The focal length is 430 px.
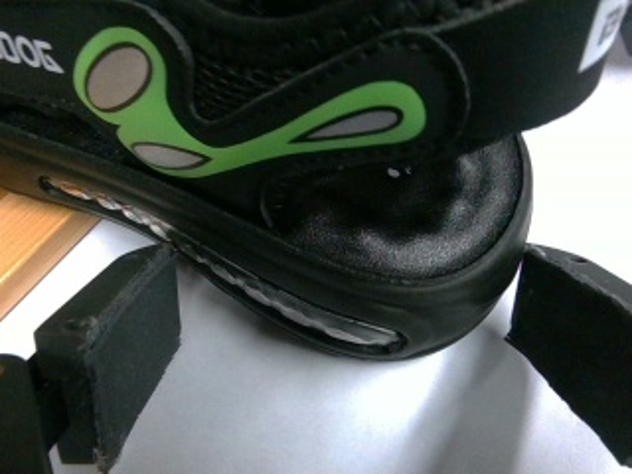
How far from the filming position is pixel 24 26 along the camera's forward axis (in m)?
0.072

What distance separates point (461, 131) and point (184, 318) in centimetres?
7.8

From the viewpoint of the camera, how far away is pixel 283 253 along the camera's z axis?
0.075 metres

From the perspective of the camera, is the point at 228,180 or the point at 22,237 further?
the point at 22,237

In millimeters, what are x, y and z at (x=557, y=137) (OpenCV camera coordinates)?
(74, -31, 132)

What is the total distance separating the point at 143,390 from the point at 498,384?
0.077 m

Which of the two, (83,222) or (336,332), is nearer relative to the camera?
(336,332)

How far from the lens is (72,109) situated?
83mm

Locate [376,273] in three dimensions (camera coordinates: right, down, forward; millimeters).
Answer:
(10, 6, 71)

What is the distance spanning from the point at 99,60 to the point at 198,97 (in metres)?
0.019

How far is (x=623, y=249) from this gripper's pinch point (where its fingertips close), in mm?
74

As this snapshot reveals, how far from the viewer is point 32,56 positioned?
76 millimetres

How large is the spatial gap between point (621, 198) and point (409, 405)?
0.086 meters

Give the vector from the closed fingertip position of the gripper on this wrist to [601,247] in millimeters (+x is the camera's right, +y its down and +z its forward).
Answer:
(68, -4, 3)

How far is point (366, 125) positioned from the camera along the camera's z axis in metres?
0.064

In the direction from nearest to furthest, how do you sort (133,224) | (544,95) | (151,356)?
(544,95) → (151,356) → (133,224)

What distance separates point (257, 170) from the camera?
77 mm

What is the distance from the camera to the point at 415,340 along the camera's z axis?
85 millimetres

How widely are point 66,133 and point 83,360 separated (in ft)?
0.177

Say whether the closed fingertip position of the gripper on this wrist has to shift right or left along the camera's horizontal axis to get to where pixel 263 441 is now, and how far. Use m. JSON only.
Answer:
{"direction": "left", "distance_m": 0.020}

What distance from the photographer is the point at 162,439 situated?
9.4cm

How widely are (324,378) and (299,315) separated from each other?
1.07 inches

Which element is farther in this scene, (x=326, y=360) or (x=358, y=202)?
(x=326, y=360)

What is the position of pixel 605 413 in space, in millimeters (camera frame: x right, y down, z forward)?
(45, 28, 67)

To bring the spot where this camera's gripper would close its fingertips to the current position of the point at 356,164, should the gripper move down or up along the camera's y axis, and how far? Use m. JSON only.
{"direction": "up", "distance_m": 0.018}

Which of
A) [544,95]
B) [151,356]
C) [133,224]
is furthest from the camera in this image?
[133,224]

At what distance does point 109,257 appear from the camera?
0.373 feet
